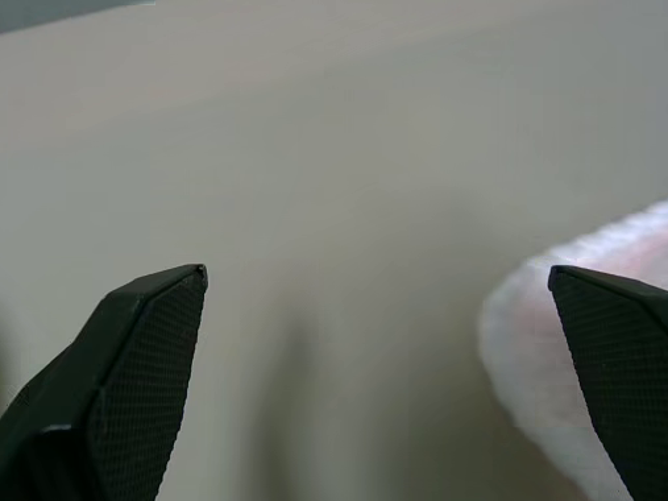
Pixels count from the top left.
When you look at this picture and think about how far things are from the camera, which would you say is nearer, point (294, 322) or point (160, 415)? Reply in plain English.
Of point (294, 322) and point (160, 415), the one in front from the camera's view is point (160, 415).

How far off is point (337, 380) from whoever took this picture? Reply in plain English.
Along the camera's viewing axis, point (337, 380) is 0.147 m out.

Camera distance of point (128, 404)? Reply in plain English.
The range from the camera to point (128, 404) is 0.066 m.

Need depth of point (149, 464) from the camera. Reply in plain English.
The camera sees point (149, 464) at a depth of 0.073 m.

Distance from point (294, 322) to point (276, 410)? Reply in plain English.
The 3D distance between point (276, 410) and point (294, 322) comes to 0.028 m.

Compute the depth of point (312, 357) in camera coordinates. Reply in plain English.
Point (312, 357) is at a depth of 0.153 m.

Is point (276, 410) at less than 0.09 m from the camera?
No.

